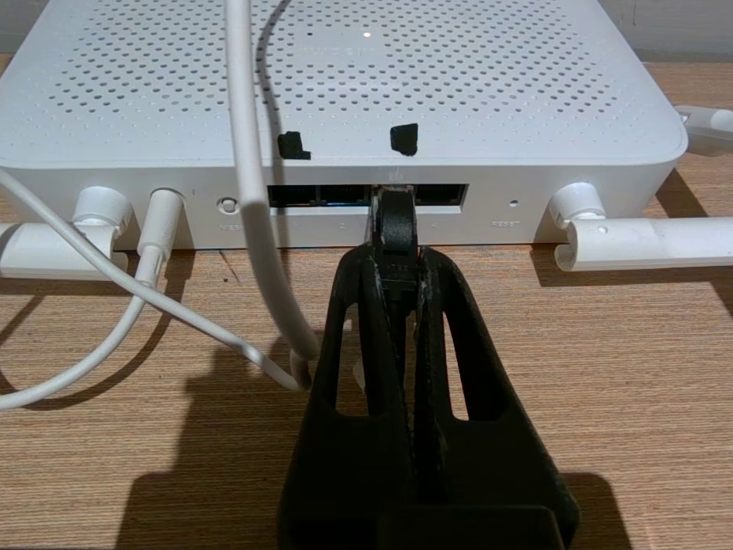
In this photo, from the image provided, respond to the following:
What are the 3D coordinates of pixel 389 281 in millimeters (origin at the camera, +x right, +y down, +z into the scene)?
(5, 1, 113)

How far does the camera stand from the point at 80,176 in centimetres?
13.0

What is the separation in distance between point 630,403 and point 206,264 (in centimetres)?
12.5

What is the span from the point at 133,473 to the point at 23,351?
0.049 metres

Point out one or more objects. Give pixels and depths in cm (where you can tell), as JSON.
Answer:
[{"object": "ethernet cable", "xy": [393, 231]}, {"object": "router", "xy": [327, 81], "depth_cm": 15.4}]

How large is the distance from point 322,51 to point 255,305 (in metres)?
0.083

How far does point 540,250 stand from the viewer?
16.6cm

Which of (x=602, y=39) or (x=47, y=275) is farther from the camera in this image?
(x=602, y=39)

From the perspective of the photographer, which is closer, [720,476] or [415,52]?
[720,476]

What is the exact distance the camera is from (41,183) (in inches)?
5.14

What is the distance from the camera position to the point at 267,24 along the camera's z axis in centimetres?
17.2

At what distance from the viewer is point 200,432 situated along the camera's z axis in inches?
4.84

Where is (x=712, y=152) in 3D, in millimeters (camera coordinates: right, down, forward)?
(108, -38, 163)

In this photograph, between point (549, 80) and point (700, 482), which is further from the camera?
point (549, 80)

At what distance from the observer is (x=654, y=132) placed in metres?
0.150

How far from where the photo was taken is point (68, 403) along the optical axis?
0.125m

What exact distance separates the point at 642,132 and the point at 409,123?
0.220 ft

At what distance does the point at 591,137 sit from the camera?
0.146 m
